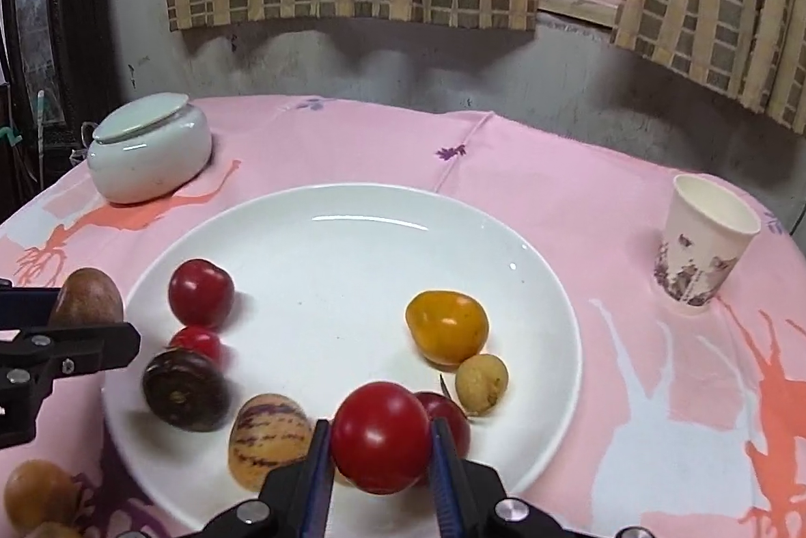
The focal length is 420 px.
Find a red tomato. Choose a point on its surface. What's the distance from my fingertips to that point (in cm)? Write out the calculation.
Where the fingertips would meet: pixel (387, 442), depth ≈ 12.9 cm
Red tomato: pixel (381, 435), depth ≈ 10.2 cm
Ahead = object depth − fingertip depth = 10.2 − 12.9 = -2.7 cm
Right of the fingertips ≈ -0.2 cm
Down from the fingertips ≈ -0.9 cm
Straight-line distance = √(ahead² + right² + down²) = √((-2.7)² + (-0.2)² + (-0.9)²) = 2.9 cm
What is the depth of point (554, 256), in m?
0.286
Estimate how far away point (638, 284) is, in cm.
26.5
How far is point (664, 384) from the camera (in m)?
0.208
